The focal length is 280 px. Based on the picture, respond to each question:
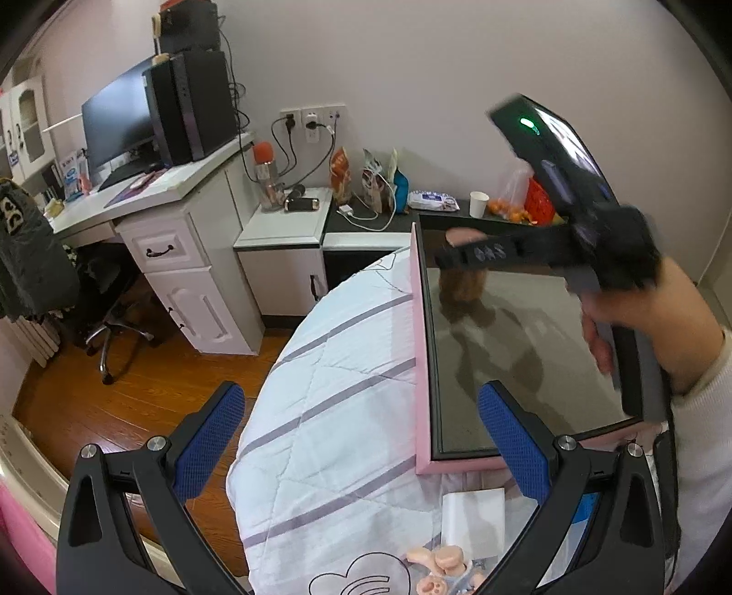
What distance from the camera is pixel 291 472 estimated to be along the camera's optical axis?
165 millimetres

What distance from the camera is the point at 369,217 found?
38.20 inches

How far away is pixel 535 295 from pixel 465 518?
23.1cm

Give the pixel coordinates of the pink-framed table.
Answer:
[419, 348]

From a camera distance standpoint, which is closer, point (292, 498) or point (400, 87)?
point (292, 498)

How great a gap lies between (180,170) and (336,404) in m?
0.806

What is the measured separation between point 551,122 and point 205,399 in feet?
3.841

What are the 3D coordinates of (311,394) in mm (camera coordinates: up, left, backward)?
(-72, 37, -208)

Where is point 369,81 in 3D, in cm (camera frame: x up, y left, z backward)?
(77.1, -3.6, -76.9)

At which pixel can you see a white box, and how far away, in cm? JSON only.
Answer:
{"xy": [474, 513], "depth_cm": 12.5}

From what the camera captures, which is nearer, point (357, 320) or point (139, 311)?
point (357, 320)

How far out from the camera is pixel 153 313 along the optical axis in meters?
1.220

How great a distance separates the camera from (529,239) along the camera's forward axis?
11.9 centimetres

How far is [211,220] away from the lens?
2.329 feet

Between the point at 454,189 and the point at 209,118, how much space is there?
0.953 m

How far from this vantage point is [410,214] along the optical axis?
987mm

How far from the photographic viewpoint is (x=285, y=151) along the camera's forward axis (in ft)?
3.149

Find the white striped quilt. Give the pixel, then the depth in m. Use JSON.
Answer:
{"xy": [339, 412], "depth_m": 0.196}

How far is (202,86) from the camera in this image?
56.0 centimetres

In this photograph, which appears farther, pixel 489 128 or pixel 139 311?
pixel 139 311
